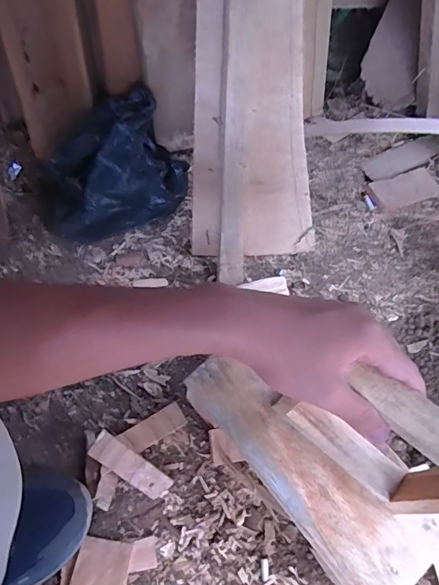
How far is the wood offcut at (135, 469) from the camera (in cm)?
51.9
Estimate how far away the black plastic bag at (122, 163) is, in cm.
67.9
